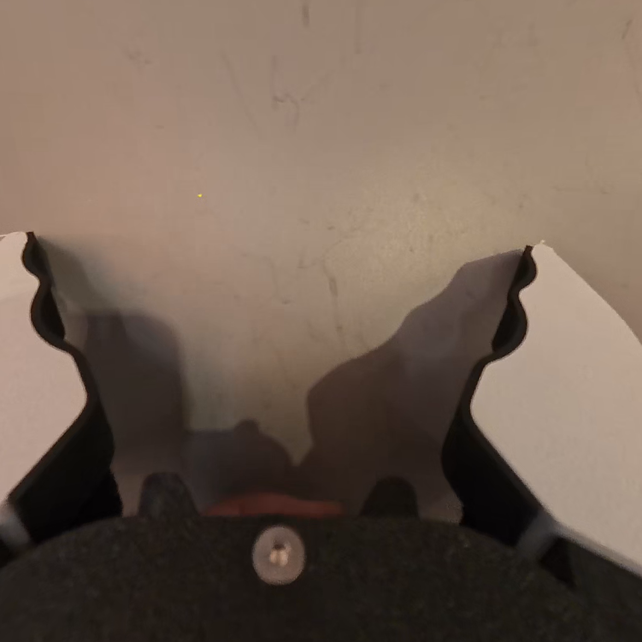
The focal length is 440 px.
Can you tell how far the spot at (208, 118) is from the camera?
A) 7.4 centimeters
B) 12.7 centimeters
B) 12.7 centimeters
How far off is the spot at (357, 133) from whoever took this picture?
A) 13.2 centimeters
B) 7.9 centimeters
A) 13.2 centimeters
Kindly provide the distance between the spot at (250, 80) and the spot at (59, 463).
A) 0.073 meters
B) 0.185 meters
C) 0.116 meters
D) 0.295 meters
C) 0.116 meters
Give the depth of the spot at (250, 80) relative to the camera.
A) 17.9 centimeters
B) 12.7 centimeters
B) 12.7 centimeters
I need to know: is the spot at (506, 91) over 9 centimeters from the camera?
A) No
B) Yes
B) Yes
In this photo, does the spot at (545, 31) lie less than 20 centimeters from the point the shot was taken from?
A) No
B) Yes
B) Yes
